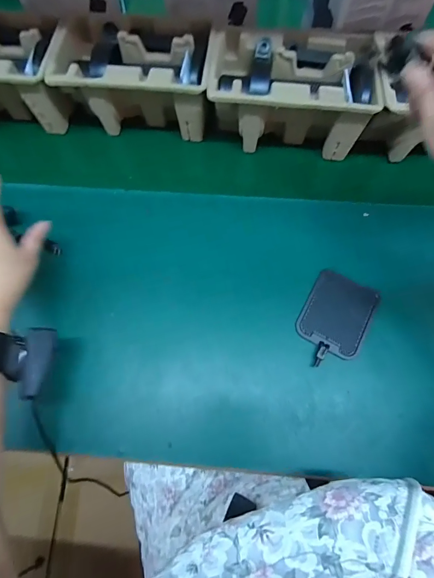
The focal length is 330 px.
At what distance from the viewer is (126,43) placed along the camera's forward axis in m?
0.45

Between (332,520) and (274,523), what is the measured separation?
42 mm

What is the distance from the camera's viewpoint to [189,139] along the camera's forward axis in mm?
509

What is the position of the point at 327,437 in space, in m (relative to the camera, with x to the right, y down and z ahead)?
(0.123, 0.164, 0.371)

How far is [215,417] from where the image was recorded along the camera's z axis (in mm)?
382

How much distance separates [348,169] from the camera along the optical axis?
520 millimetres

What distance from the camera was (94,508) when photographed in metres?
0.82

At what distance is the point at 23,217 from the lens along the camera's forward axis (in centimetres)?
45.8

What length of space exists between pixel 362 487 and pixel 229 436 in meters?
0.16

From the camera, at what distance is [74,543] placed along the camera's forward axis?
78.0 centimetres

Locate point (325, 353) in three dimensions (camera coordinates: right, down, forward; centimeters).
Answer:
(12.7, 7.4, 38.7)

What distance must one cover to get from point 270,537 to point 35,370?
10.37 inches

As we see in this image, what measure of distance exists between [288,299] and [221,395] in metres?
0.15

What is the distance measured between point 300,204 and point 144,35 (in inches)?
13.47

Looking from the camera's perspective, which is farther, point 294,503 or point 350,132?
point 350,132

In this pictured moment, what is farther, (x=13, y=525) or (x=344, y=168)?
(x=13, y=525)

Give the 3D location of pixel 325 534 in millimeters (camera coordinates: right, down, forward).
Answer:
(72, 163, 226)

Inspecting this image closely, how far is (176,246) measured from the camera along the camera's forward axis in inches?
18.06

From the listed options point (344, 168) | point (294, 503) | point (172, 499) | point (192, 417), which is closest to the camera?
point (294, 503)

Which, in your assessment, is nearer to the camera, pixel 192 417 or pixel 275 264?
pixel 192 417

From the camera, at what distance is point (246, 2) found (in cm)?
49.7

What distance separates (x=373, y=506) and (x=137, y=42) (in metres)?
0.59

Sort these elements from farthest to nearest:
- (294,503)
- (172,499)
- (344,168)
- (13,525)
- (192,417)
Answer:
(13,525) → (344,168) → (172,499) → (192,417) → (294,503)
